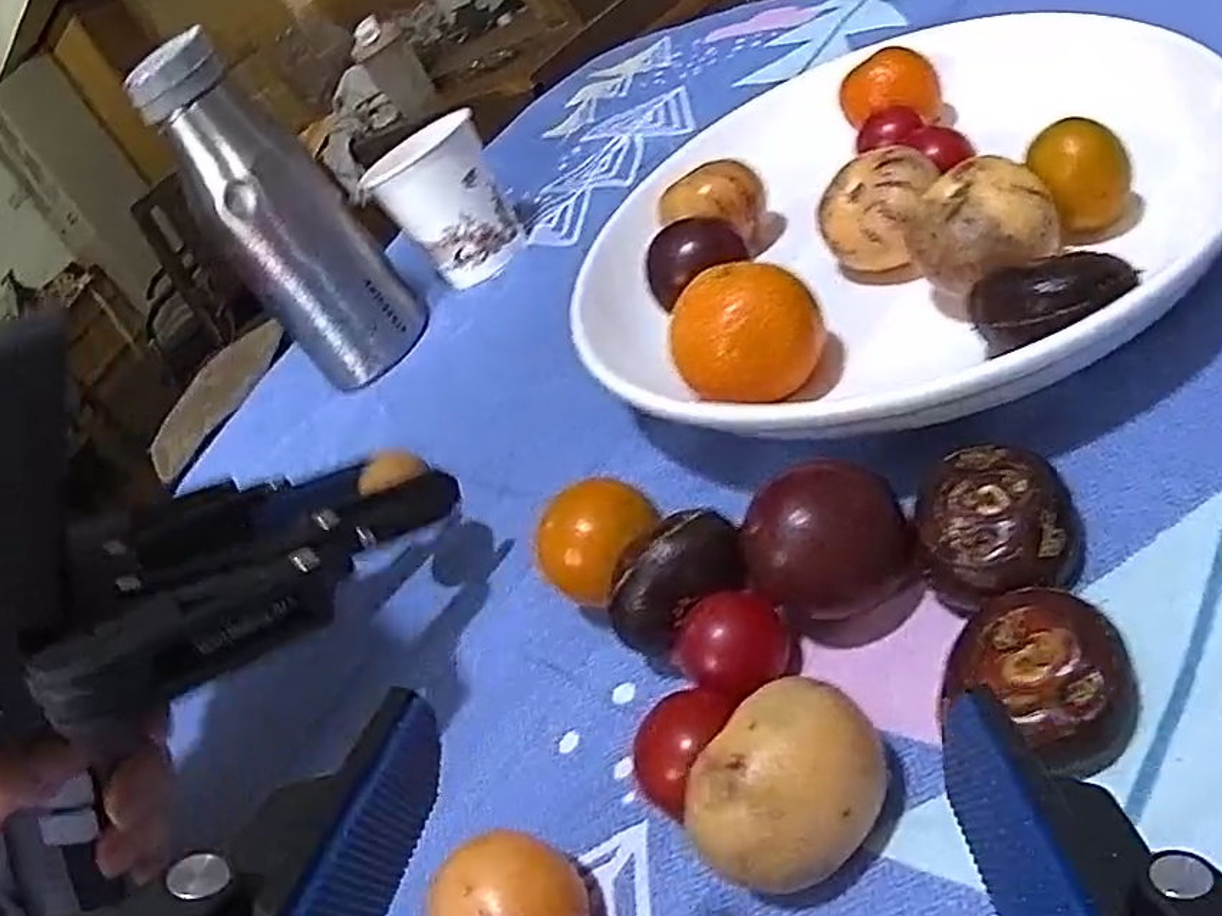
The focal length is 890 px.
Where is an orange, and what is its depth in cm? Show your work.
Location: (748, 326)
Edge pixels: (669, 332), (824, 332)
Apparent size = 824 − 669 = 155 px
True size ≈ 4.6 cm
Distance from the camera = focal length × true size ÷ apparent size = 890 × 4.6 ÷ 155 = 26.4 cm
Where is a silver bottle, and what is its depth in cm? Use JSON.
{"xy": [277, 216], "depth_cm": 40.5}
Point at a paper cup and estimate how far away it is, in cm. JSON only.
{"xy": [438, 190], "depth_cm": 44.5}
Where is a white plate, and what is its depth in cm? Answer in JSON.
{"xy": [1188, 118], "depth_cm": 25.8}
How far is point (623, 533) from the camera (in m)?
0.241
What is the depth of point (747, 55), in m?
0.533
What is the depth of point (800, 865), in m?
0.157
